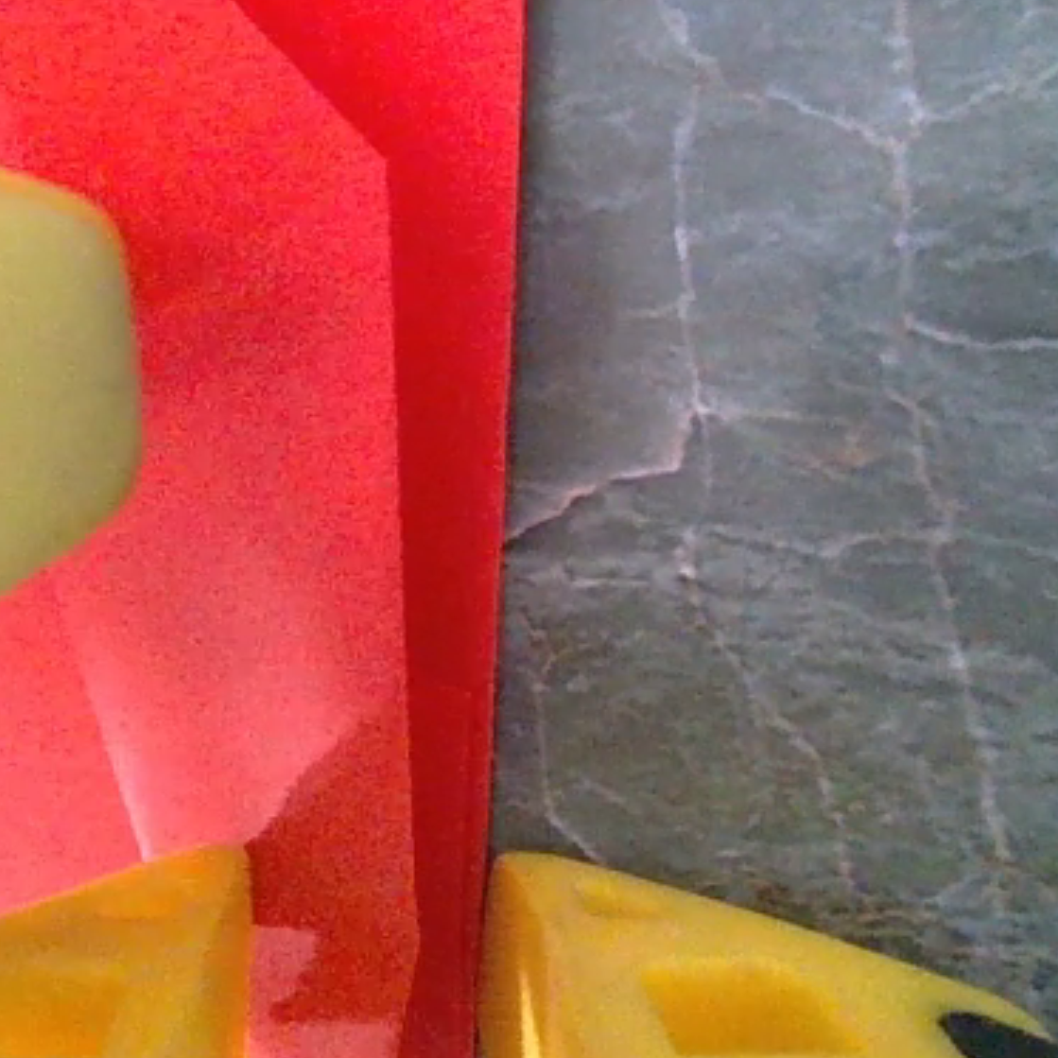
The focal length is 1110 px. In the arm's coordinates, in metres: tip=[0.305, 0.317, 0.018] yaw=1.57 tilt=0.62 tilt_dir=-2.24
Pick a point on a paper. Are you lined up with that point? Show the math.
Paper: at (287, 375)
Where the gripper would land if lowered vertically: (384, 895)
Error right in the image ≈ -0.006 m
Error up in the image ≈ 0.044 m
Image right, in the arm's axes = (cos(yaw), sin(yaw)) = (cos(1.57), sin(1.57)) = (0.001, 1.000)
Image up, in the arm's axes = (-sin(yaw), cos(yaw)) = (-1.000, 0.001)
Move = error right × image right + error up × image up = -0.006 × (0.001, 1.000) + 0.044 × (-1.000, 0.001) = (-0.044, -0.006) m
Target = tip + move = (0.305, 0.317) + (-0.044, -0.006) = (0.261, 0.311) m
Length of the move = √((-0.044)² + (-0.006)²) = 0.044 m
Lined up (within 0.02 m)? 0.044 ≥ 0.02, so no
